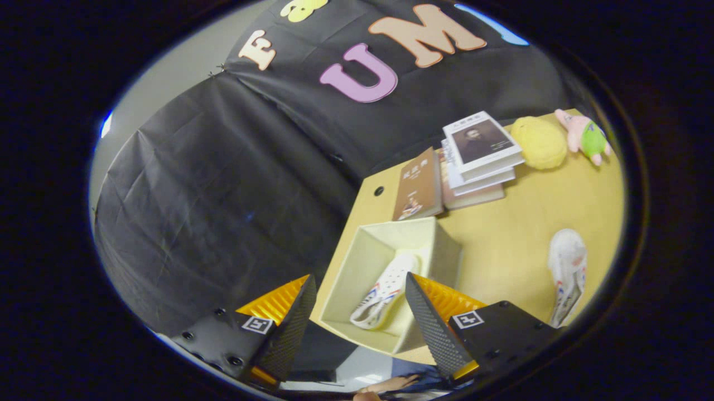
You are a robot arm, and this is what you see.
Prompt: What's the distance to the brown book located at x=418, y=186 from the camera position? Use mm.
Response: 542

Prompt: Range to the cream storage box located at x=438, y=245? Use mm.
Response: 274

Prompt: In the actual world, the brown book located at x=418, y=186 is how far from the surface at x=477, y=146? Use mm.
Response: 230

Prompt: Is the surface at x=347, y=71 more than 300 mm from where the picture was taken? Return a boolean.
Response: True

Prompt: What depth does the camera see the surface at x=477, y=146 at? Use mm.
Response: 380

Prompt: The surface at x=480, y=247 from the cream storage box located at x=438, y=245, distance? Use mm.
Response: 168

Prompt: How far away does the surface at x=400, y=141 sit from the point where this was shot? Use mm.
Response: 876

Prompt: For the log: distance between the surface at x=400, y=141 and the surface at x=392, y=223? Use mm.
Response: 685

